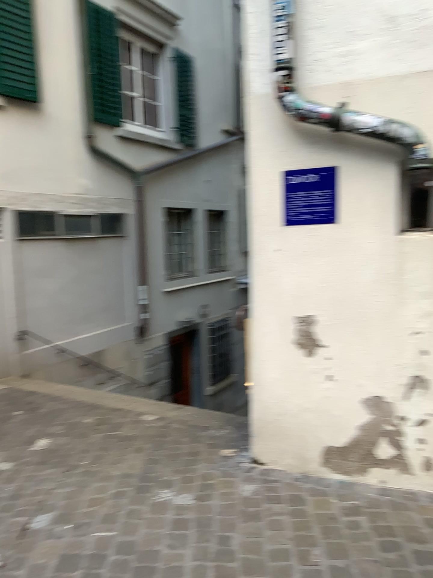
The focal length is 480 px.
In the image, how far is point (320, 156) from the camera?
2.41 m

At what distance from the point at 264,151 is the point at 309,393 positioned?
4.21ft

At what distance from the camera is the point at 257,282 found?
2609 millimetres

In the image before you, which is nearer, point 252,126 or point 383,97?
point 383,97

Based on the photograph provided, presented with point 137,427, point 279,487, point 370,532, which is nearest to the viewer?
point 370,532

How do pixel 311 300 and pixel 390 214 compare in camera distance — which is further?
pixel 311 300

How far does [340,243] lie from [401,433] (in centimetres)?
98

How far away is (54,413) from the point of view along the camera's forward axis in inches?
142

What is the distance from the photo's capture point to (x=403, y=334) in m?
2.34

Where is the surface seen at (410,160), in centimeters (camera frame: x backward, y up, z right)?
(-219, 55, 88)

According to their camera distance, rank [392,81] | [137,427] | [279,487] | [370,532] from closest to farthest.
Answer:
[370,532], [392,81], [279,487], [137,427]

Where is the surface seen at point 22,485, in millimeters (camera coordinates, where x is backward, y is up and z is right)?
(-2473, -1039, -990)

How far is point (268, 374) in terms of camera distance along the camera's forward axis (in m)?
2.62

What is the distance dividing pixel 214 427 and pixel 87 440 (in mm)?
829

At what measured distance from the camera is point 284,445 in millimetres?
2607

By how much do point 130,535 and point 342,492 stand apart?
3.41 feet

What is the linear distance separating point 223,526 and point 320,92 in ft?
6.85

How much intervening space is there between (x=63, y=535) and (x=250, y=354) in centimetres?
125

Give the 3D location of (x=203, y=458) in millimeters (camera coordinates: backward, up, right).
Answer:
(-2760, -1005, -72)

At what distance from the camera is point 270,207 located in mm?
2529

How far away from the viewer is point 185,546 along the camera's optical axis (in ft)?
6.57

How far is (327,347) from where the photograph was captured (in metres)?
2.48

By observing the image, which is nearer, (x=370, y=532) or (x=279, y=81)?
(x=370, y=532)
